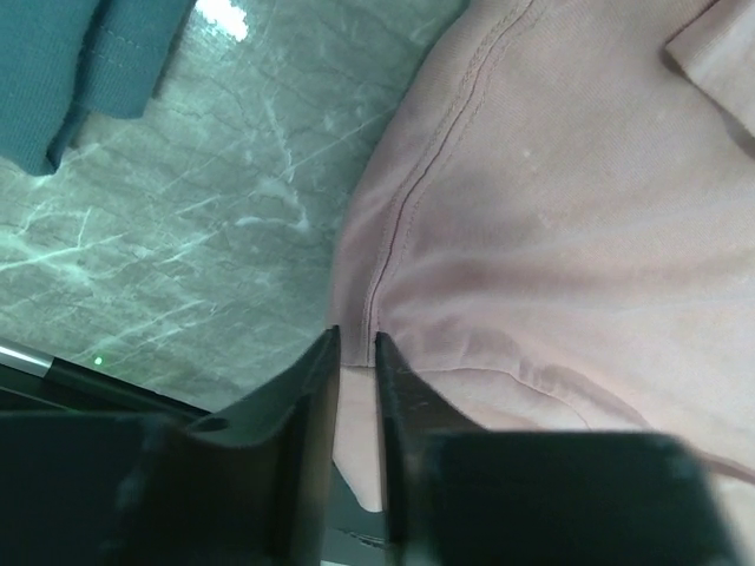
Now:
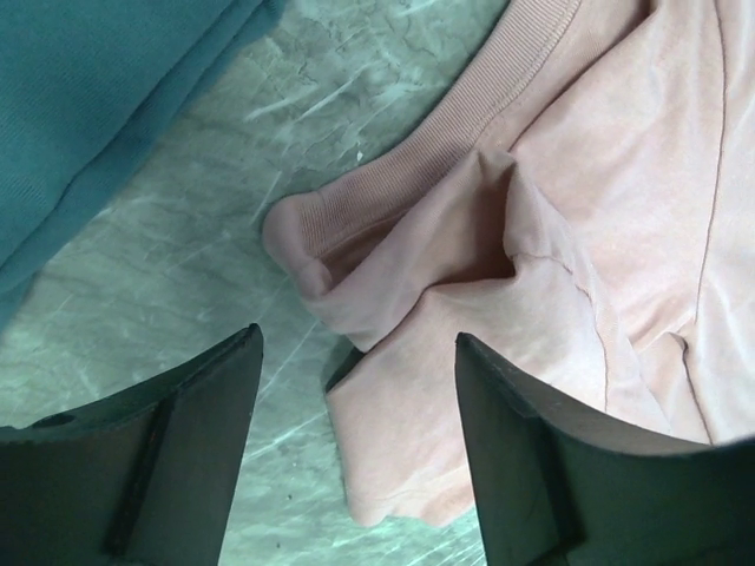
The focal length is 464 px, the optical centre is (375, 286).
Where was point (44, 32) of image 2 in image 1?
out of view
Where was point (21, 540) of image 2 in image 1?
on the gripper
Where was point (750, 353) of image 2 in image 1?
out of view
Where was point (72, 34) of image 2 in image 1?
out of view
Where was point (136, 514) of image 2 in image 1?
on the gripper
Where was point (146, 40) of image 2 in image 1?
out of view
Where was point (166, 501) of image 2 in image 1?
on the gripper
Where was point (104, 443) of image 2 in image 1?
on the gripper
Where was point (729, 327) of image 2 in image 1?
out of view
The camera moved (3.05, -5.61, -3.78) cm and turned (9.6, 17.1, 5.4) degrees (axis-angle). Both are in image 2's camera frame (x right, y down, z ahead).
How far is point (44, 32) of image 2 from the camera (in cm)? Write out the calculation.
In image 1: out of view, so can't triangulate
Depth by eye ≈ 9.3 cm
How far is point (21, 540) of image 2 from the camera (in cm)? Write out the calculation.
In image 1: it moves with the camera, so can't triangulate
Depth by eye ≈ 5.5 cm
